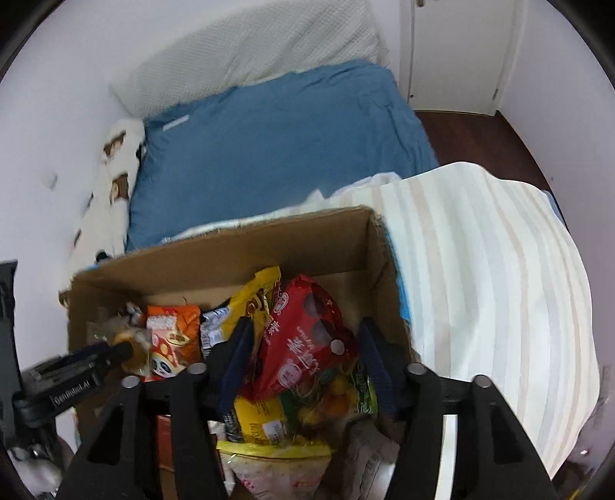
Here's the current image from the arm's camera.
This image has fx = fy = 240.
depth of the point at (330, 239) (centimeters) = 16.1
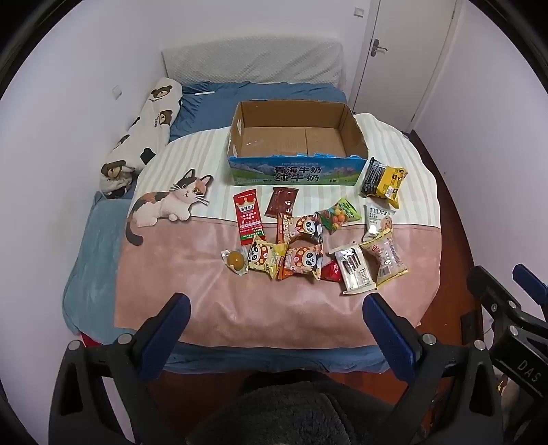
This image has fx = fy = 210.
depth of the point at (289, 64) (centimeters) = 135.4
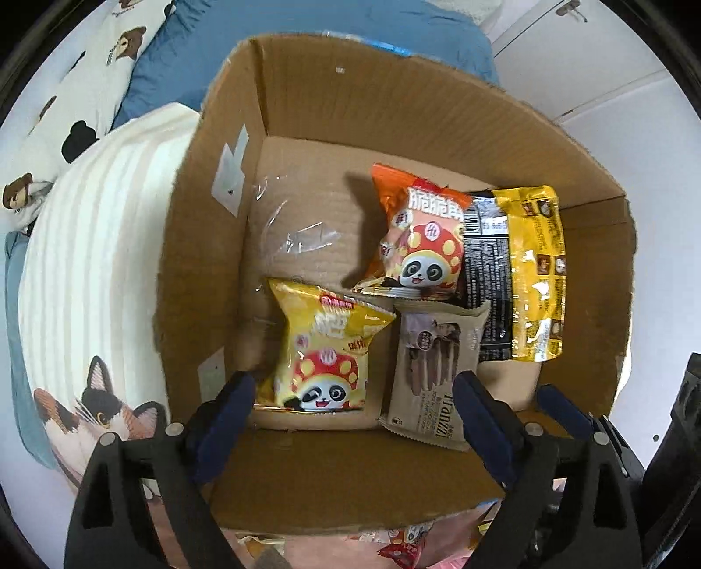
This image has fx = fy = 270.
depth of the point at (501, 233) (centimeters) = 17.5
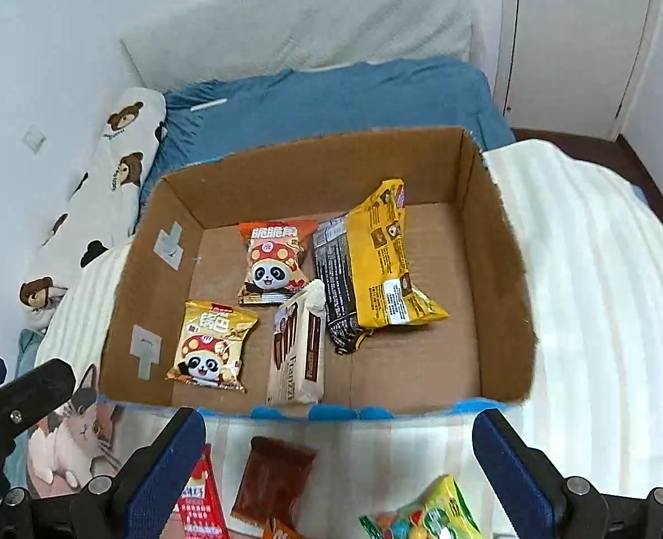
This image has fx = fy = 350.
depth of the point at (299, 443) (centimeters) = 32.1
